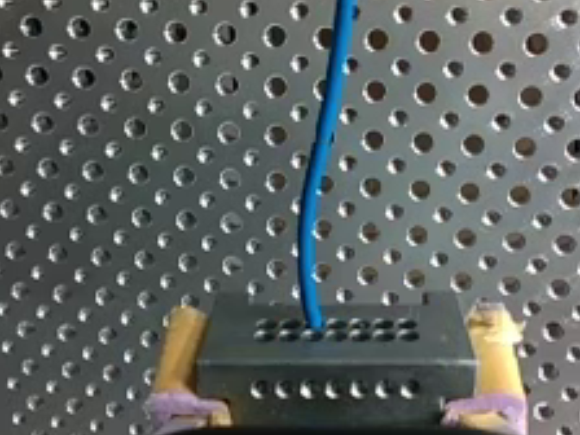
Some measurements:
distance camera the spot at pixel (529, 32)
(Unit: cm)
29.2cm.

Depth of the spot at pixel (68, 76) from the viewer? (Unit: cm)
32.8cm.

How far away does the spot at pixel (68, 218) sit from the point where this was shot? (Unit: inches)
13.8in.

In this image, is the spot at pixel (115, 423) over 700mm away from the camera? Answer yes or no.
No.

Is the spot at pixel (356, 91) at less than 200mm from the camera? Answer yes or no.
No.

